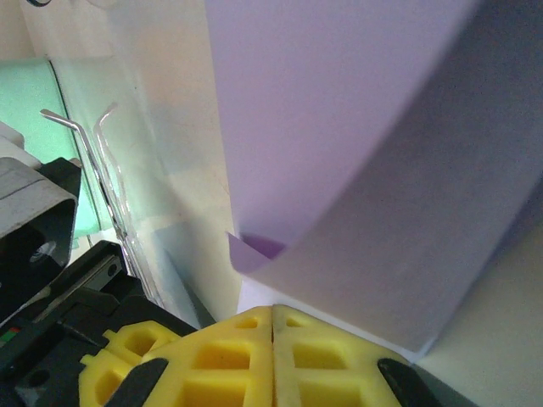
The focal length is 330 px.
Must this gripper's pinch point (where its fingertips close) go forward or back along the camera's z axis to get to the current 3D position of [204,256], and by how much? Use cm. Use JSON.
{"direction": "forward", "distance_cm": 4.6}

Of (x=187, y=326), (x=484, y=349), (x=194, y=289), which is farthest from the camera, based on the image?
(x=194, y=289)

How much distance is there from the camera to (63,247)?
114 millimetres

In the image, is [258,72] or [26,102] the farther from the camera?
[26,102]

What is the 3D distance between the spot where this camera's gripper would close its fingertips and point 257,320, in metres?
0.014

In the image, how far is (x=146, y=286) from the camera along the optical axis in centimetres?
26.6

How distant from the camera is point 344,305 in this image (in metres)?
0.074

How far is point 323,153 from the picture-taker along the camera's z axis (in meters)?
0.067

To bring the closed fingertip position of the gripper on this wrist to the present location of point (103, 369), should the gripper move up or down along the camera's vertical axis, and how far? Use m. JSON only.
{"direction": "down", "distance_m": 0.023}

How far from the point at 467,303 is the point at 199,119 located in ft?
0.292

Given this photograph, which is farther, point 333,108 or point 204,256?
point 204,256

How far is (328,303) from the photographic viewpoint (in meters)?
0.078

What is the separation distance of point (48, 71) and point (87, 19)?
241 mm

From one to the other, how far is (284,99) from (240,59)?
0.018 metres

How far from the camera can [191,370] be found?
0.061m

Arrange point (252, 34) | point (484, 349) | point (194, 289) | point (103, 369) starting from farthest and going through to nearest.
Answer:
point (194, 289) > point (103, 369) > point (252, 34) > point (484, 349)

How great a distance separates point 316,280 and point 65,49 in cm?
31.3

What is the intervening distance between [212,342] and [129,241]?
0.233m

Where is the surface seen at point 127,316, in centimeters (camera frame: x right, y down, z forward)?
(-5.6, 4.5, 13.1)

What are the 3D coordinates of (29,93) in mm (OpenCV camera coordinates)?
(-266, -122, 365)

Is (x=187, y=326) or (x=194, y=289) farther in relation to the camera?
(x=194, y=289)

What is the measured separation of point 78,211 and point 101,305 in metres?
0.335

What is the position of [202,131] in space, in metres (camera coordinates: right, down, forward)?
(-0.022, -0.023, 0.109)

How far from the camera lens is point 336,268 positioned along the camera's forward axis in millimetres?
72

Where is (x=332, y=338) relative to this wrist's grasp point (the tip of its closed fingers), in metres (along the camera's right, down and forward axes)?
(0.012, -0.004, -0.022)

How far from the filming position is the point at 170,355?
0.065 m

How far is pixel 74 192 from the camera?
10.9 centimetres
